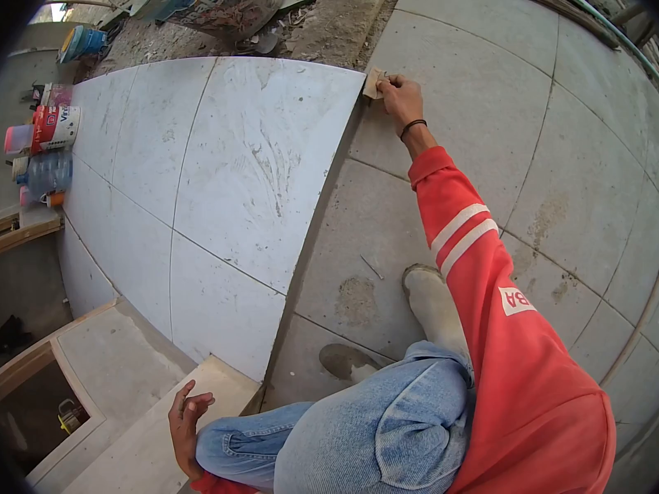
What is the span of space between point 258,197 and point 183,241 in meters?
0.312

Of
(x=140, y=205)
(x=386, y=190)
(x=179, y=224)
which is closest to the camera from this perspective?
(x=386, y=190)

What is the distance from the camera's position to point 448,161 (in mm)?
327

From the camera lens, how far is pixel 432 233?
1.112ft

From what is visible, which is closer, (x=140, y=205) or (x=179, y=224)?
(x=179, y=224)

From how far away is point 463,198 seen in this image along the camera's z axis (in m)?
0.308

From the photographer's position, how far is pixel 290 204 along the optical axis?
508 millimetres

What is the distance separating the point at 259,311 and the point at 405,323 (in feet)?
1.176

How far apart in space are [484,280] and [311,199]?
0.346 metres

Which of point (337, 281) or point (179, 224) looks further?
point (179, 224)

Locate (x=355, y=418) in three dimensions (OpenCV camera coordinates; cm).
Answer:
(1.6, 11.6, 14.3)

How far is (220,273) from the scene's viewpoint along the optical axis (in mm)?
626

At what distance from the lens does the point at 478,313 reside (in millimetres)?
239

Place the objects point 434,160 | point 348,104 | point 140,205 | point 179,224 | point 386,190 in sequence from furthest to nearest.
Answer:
1. point 140,205
2. point 179,224
3. point 386,190
4. point 348,104
5. point 434,160

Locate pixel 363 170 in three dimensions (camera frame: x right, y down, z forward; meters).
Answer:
(0.069, -0.156, 0.499)

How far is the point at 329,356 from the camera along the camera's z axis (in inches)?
22.93

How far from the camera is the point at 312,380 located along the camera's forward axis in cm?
68.9

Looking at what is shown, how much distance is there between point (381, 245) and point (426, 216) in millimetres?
189

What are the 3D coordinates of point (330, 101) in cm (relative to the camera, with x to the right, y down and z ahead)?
(-0.2, -28.1, 43.0)

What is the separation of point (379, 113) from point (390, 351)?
0.549m

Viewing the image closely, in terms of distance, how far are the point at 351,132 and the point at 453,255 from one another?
31.3 centimetres

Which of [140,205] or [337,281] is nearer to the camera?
[337,281]

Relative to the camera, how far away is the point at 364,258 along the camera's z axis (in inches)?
21.27
